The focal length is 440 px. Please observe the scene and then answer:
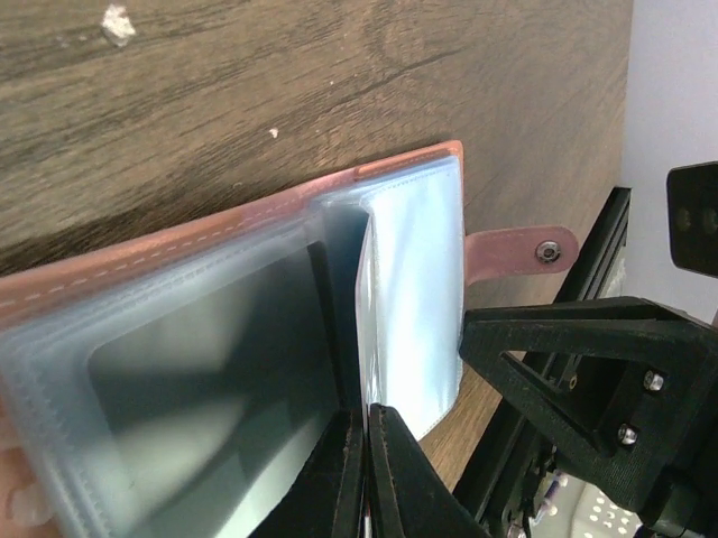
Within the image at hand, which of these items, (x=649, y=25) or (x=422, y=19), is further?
(x=649, y=25)

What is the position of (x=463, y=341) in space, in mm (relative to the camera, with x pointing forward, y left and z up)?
(171, -39, -27)

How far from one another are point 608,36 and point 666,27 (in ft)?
0.452

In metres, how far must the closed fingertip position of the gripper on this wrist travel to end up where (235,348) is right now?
0.034

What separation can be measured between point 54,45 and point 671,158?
21.62 inches

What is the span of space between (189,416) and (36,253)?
0.036 meters

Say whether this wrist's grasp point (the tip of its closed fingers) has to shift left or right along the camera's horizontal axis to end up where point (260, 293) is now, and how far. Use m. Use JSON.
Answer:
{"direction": "left", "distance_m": 0.021}

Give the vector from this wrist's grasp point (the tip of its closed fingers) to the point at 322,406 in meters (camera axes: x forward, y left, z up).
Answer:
(0.013, 0.011, 0.002)

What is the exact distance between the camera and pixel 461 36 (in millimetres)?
156

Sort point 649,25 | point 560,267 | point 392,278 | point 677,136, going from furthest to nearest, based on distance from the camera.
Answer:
point 677,136
point 649,25
point 560,267
point 392,278

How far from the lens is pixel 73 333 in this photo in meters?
0.062

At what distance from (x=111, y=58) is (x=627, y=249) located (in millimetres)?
601

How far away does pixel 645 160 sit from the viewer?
0.475 metres

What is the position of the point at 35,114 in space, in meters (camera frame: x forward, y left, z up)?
(0.064, 0.048, 0.023)

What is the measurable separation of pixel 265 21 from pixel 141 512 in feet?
0.319

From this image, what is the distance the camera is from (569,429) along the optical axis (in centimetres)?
15.9

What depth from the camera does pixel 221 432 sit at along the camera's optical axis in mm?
86

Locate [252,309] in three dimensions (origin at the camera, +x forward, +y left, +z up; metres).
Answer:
(0.088, 0.022, -0.007)

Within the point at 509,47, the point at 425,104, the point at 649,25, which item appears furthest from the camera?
the point at 649,25

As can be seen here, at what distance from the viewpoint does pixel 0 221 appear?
6.3cm

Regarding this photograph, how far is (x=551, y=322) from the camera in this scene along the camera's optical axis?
0.525 feet

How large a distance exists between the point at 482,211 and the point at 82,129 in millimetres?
159

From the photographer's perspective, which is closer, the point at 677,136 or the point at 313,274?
the point at 313,274

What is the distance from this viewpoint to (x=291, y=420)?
10.1 centimetres

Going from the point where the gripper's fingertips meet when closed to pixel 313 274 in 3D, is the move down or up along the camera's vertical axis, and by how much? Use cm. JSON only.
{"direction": "up", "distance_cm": 3.4}

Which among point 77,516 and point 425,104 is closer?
point 77,516

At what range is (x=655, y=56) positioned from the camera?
418 millimetres
